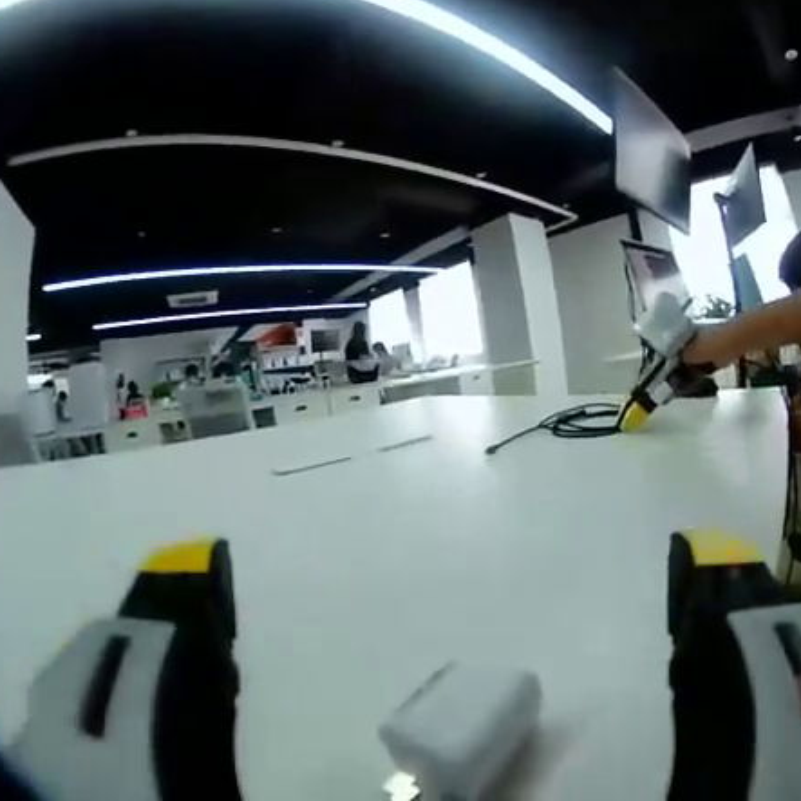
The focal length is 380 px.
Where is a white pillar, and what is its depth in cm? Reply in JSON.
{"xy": [512, 254], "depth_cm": 456.4}
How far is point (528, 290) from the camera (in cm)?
456.3
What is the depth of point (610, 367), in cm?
483.5
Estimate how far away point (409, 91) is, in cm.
222.8
